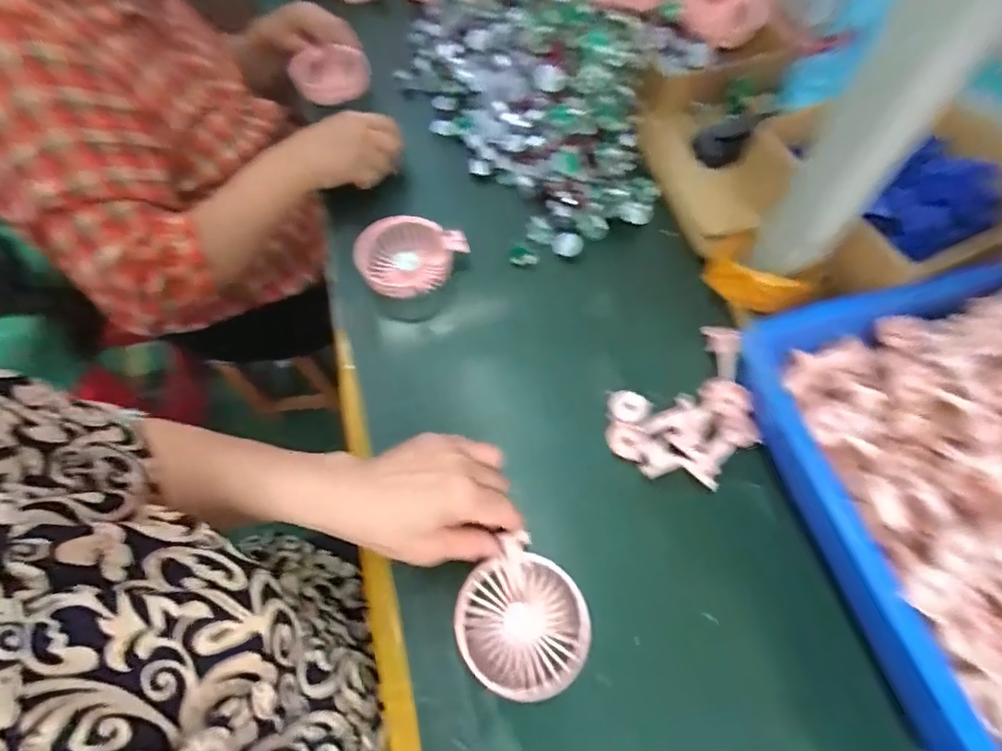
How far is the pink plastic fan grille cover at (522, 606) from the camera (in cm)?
37.6
